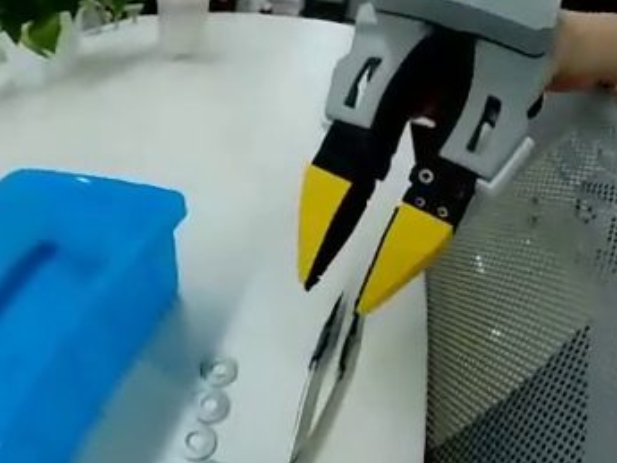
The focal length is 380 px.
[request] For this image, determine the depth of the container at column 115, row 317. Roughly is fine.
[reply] 5 in
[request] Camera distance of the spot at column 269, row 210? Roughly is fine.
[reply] 10 in
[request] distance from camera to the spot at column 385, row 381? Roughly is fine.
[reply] 6 in
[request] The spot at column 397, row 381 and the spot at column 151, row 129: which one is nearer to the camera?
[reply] the spot at column 397, row 381
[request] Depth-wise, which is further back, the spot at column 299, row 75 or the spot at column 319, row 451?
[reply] the spot at column 299, row 75
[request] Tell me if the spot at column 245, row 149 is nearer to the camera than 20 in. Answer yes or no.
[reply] yes
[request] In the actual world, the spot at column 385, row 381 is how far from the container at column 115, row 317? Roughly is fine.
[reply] 5 in
